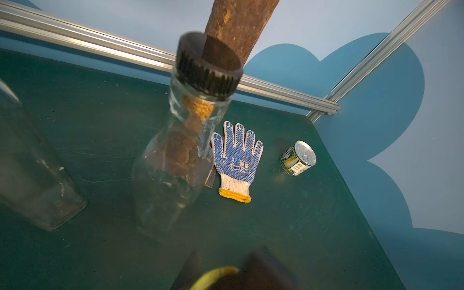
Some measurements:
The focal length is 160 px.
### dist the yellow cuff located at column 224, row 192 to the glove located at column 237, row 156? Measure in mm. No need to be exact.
96

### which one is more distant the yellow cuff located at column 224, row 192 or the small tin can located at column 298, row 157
small tin can

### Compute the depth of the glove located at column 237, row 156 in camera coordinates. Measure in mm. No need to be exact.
389

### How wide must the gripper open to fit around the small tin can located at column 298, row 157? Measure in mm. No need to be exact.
92

